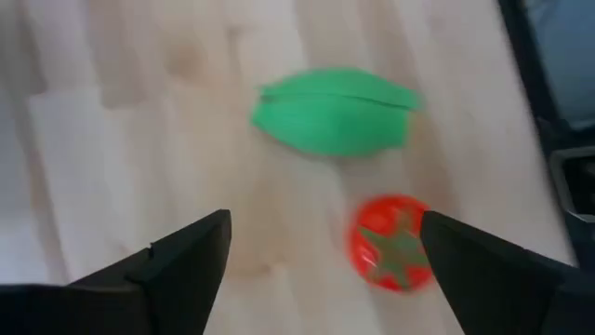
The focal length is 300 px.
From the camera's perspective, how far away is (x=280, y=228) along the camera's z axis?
0.196 meters

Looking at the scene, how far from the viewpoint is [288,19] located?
0.680 ft

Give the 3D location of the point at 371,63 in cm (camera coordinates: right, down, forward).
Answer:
(4.9, -7.3, 20.6)

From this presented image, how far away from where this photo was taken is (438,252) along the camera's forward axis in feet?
0.311

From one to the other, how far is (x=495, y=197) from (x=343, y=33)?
15.4cm

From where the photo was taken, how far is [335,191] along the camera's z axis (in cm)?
19.9

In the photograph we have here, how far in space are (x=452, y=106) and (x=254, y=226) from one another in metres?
0.158

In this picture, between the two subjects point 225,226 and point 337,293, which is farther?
point 337,293

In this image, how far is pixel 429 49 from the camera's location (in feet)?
0.684

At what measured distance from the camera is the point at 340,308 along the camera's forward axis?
0.193m

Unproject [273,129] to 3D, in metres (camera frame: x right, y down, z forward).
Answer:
(-0.017, -0.027, 0.198)

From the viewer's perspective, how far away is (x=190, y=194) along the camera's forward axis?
7.66 inches

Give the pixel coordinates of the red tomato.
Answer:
(390, 253)

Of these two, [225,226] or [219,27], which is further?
[219,27]

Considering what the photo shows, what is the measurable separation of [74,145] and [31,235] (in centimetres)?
6.2

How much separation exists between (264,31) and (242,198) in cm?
11.5

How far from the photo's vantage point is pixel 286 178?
199 mm
